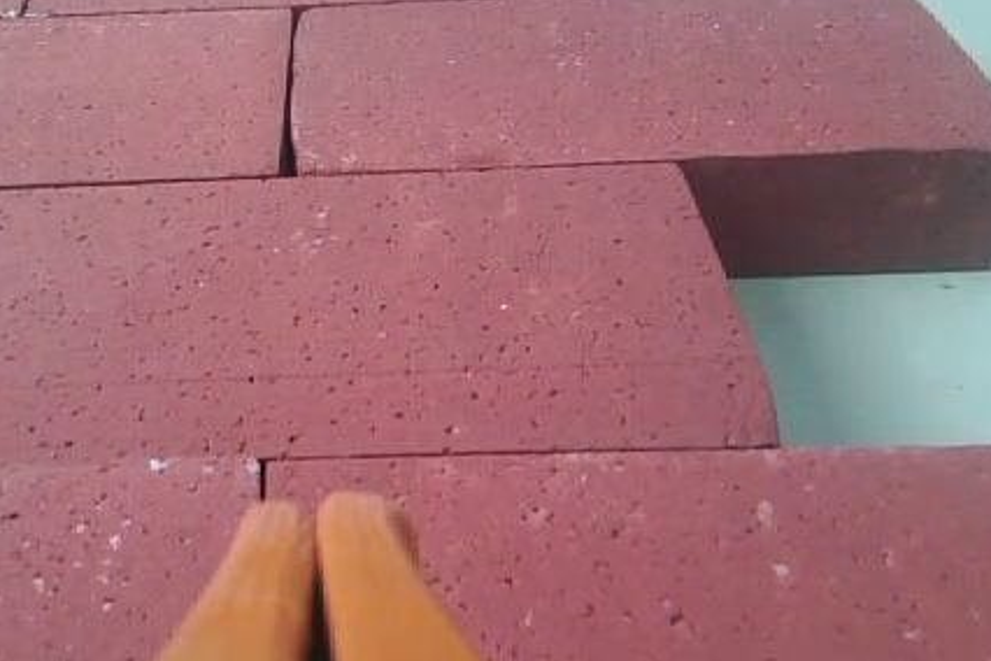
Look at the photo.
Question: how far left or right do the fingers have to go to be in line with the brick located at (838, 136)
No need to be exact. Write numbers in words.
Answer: right by seventeen centimetres

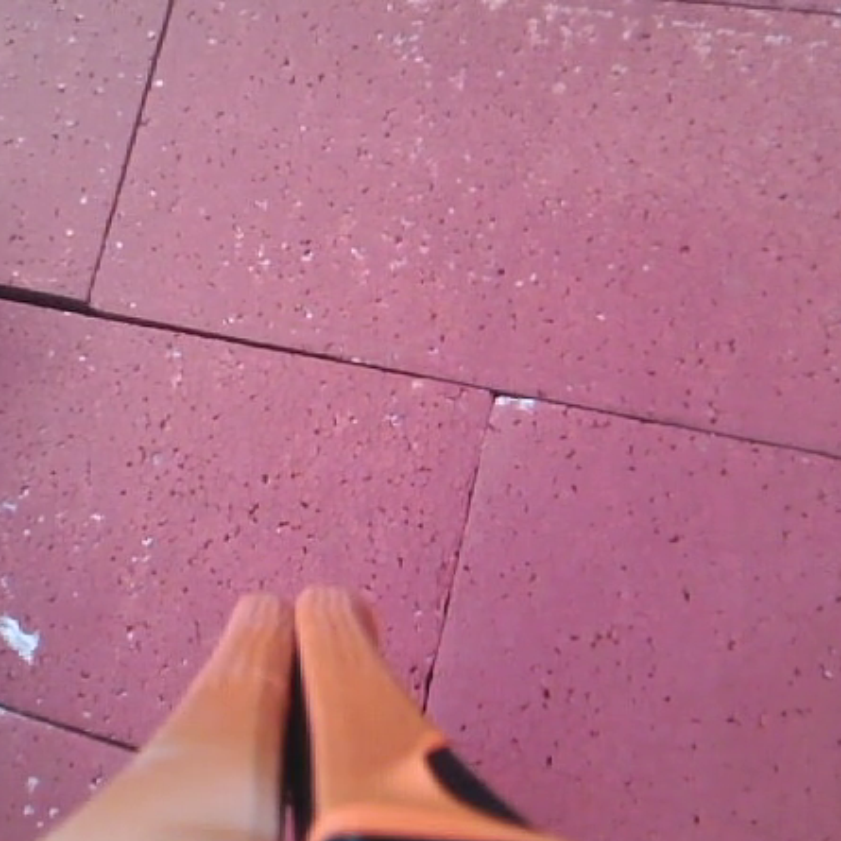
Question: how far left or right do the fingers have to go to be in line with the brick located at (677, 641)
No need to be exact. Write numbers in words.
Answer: right by nine centimetres

